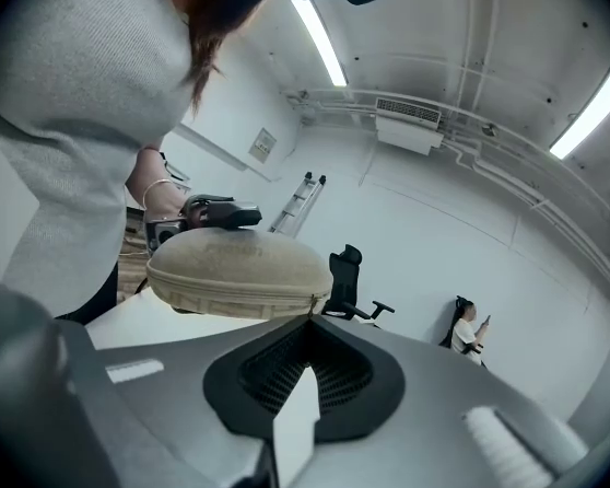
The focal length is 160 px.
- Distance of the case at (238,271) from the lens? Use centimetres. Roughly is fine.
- Looks like 10 centimeters.
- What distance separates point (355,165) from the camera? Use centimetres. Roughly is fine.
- It's 255 centimeters away.
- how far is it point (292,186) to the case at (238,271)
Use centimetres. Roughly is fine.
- About 319 centimeters apart.
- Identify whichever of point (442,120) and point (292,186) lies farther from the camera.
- Point (292,186) is farther.
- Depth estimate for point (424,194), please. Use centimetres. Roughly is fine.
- I'd estimate 201 centimeters.
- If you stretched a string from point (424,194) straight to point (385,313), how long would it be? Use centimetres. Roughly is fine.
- It's about 181 centimeters.
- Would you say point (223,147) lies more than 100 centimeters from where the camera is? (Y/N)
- Y
